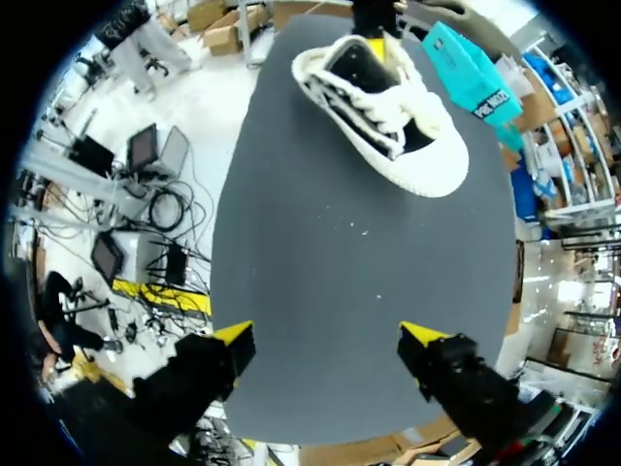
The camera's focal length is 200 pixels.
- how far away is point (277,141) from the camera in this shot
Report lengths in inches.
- Approx. 11.1 in.
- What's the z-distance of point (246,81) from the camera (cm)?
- Approx. 88.0 cm.
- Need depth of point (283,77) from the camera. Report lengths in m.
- Approx. 0.292 m.
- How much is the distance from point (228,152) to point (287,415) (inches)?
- Approx. 42.2 in.
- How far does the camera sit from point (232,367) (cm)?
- Approx. 7.2 cm.
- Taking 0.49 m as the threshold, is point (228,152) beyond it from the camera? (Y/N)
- Y.
